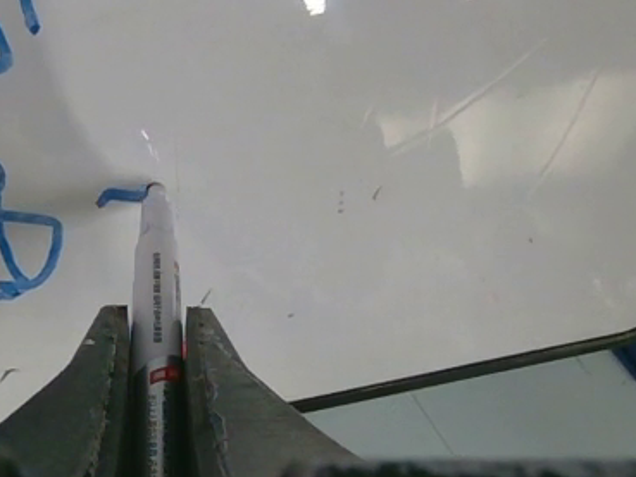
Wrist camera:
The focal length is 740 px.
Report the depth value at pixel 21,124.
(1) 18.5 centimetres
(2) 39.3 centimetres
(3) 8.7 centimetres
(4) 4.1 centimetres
(1)

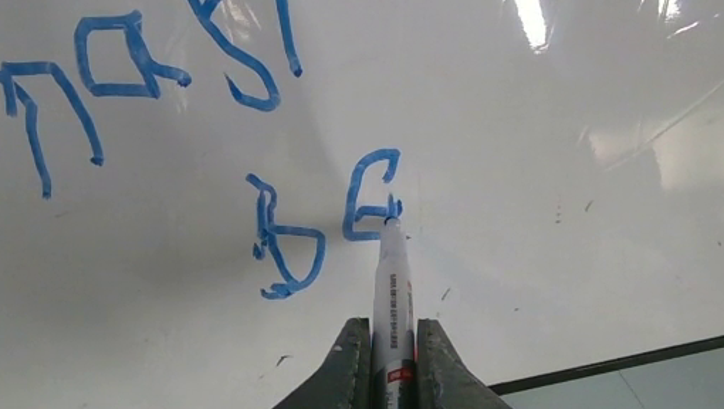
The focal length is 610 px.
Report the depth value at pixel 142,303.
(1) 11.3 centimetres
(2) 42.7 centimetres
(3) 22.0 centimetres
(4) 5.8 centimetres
(3)

